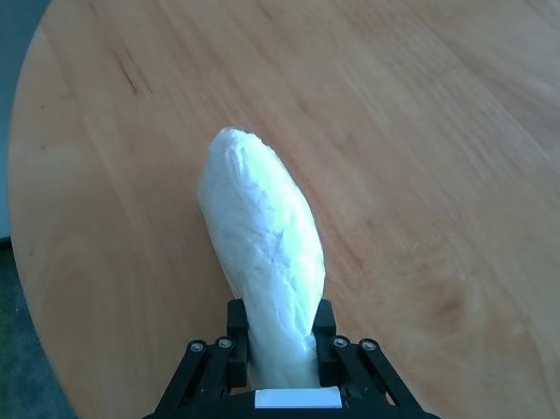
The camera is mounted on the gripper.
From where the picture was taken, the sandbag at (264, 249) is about 16.1cm away.
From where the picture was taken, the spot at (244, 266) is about 16.3cm away.
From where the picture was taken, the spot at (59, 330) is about 19.1cm away.
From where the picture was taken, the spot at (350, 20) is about 28.1cm away.
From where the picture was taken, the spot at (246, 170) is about 17.0cm away.
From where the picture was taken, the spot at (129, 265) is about 20.6cm away.
